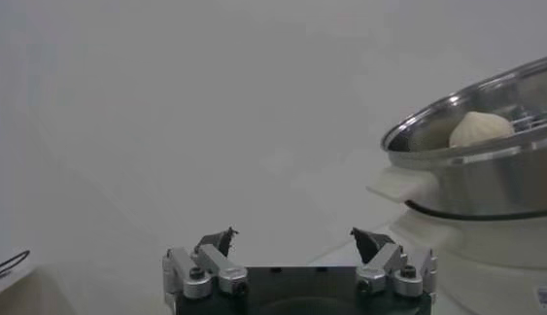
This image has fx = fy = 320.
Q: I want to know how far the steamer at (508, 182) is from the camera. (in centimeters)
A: Approximately 25.6 cm
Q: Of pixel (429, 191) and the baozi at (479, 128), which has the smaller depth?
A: Pixel (429, 191)
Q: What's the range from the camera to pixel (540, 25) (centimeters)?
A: Approximately 65.6 cm
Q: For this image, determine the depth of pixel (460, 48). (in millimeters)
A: Approximately 649 mm
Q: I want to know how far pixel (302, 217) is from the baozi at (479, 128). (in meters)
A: Approximately 0.377 m
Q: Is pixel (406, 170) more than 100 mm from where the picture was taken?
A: Yep
